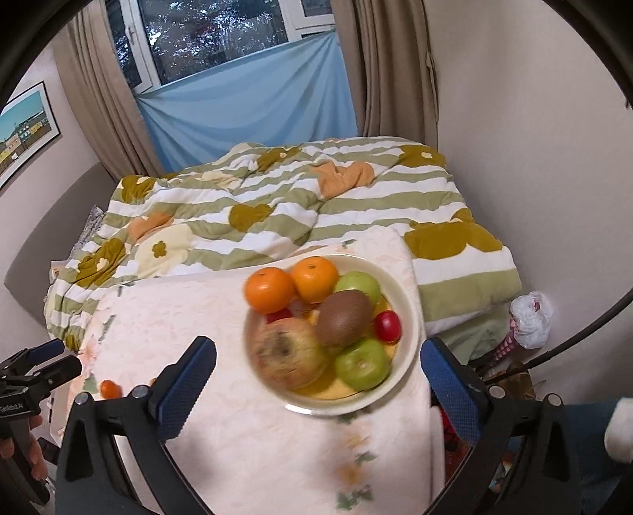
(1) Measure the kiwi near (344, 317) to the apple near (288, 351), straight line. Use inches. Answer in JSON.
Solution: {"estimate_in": 2.3}
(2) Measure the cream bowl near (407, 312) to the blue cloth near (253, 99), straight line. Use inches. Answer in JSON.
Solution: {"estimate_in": 57.0}
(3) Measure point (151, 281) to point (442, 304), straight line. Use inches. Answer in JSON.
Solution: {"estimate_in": 23.0}
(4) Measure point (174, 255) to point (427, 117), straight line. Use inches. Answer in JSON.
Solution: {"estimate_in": 51.7}
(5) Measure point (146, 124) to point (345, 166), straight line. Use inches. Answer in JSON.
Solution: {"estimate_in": 55.7}
